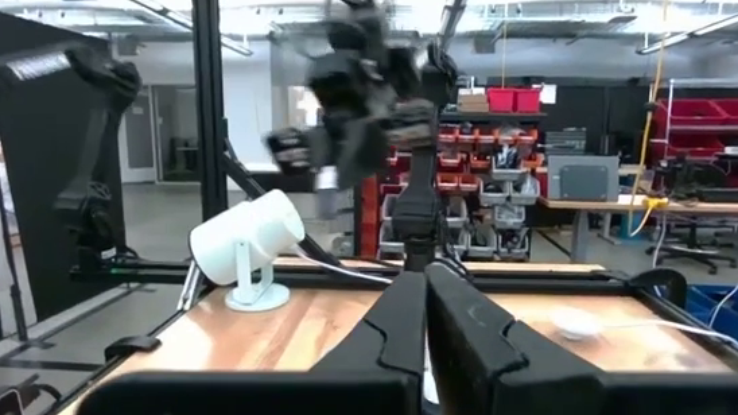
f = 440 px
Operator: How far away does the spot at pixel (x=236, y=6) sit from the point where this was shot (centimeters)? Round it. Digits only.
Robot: 430
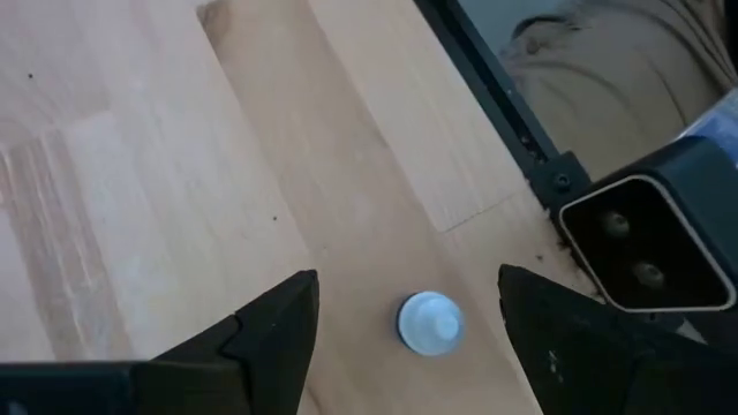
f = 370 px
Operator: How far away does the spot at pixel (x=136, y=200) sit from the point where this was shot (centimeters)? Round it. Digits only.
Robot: 14
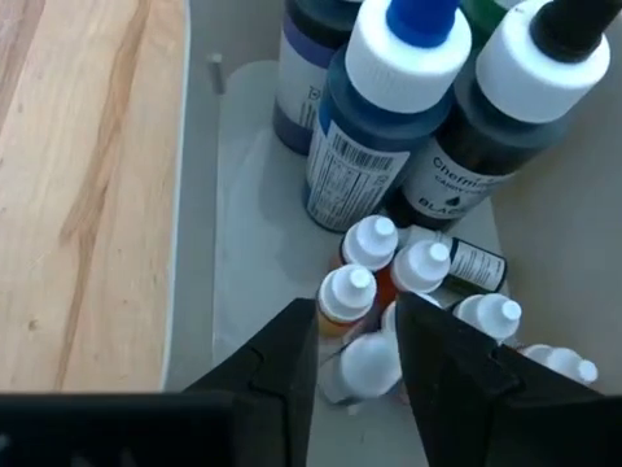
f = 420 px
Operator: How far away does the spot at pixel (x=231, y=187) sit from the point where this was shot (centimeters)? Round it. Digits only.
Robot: 18
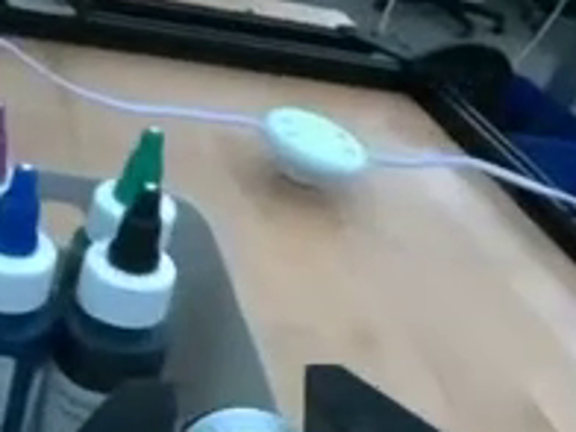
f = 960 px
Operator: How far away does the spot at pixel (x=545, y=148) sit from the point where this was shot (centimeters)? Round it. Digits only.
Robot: 265
